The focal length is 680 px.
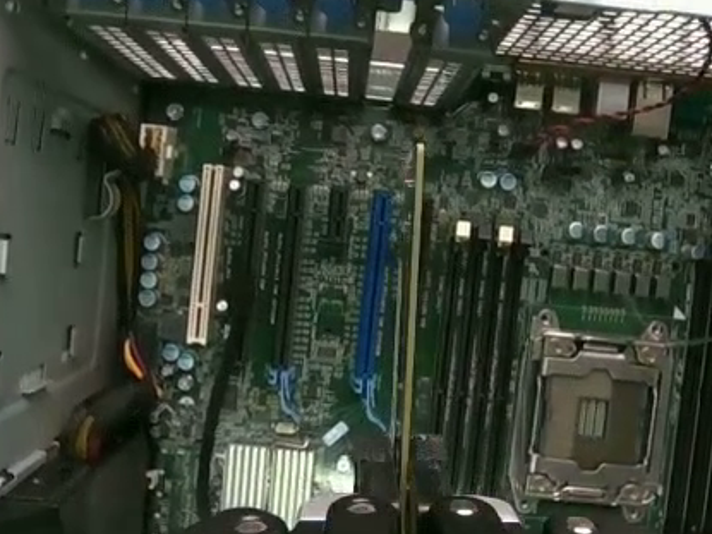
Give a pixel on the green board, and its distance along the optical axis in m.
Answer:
[307,347], 0.340 m

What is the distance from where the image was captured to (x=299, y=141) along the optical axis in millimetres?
335

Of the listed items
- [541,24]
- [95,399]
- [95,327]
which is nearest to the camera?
[541,24]

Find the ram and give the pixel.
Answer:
(410, 347)

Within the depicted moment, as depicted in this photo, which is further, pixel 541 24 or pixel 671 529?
pixel 671 529

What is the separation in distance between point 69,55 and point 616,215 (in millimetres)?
259

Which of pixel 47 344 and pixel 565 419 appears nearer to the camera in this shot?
pixel 47 344

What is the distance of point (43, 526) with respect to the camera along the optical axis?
0.729 ft

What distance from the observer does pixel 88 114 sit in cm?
27.2

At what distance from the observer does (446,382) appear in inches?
13.36

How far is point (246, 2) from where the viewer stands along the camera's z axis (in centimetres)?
22.1

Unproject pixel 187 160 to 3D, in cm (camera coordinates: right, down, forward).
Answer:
(-8.3, -5.3, 33.5)

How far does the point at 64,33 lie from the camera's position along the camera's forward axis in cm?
23.9

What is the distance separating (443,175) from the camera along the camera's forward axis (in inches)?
13.23

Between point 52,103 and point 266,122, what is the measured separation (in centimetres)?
11.5

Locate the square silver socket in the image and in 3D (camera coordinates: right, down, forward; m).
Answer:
[592, 424], at (0.119, 0.079, 0.341)

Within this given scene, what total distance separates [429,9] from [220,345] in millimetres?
194

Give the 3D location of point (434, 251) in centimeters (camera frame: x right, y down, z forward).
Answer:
(3.9, -0.8, 33.7)

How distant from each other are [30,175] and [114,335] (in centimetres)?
12.1

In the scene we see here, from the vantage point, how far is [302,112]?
335mm
